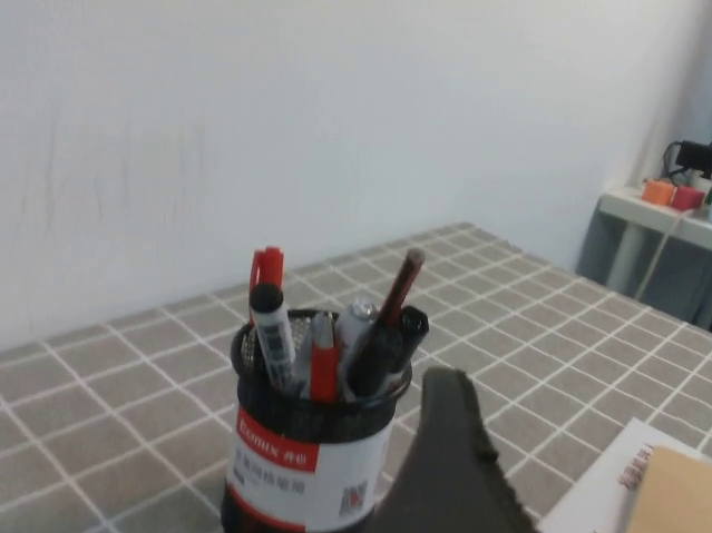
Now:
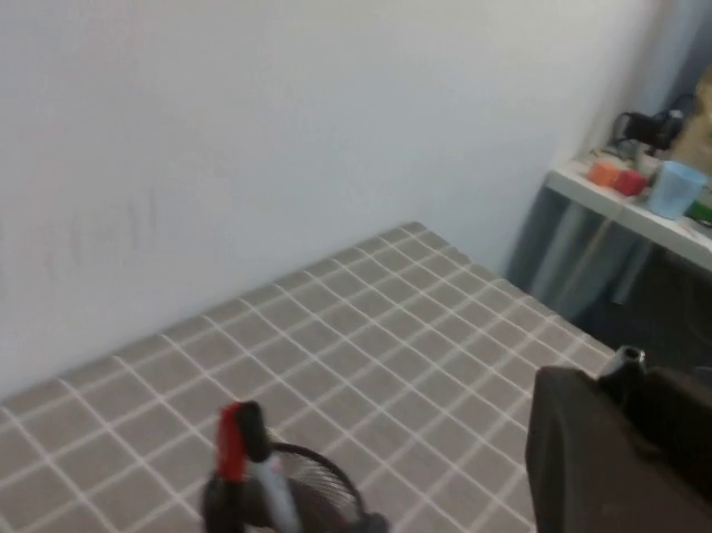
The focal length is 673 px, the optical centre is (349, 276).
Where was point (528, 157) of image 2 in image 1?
[576, 171]
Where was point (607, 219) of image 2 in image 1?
[665, 235]
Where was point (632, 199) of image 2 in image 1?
[690, 213]
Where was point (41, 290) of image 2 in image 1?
[86, 220]
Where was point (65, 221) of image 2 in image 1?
[108, 146]
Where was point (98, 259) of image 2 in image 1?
[142, 196]
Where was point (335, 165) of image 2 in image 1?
[375, 139]
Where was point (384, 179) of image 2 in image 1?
[427, 165]
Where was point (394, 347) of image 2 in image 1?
[446, 311]
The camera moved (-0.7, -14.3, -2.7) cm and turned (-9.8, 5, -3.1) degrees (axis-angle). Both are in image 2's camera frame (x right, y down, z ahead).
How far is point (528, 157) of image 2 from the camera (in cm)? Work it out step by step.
Match in image 1: (576, 171)
Lens distortion: small
With the camera's turn undone = (576, 171) rotated by (9.8, -5, 3.1) degrees = (528, 64)
Disparity in y = 64 - 157 = -93 px
Pixels from centre = 64 - 276 = -212 px
Depth = (focal length × move down - pixels from centre × move ahead) / disparity = (673 × (-14.3) - (-212) × (-2.7)) / (-93) = (-9623.9 - 572.4) / (-93) = -10196.3 / (-93) = 109.6 cm
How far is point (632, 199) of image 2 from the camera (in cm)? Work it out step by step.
Match in image 1: (690, 213)
Lens distortion: small
With the camera's turn undone = (690, 213) rotated by (9.8, -5, 3.1) degrees = (633, 116)
Disparity in y = 116 - 199 = -83 px
Pixels from centre = 116 - 276 = -160 px
Depth = (focal length × move down - pixels from centre × move ahead) / disparity = (673 × (-14.3) - (-160) × (-2.7)) / (-83) = (-9623.9 - 432) / (-83) = -10055.9 / (-83) = 121.2 cm
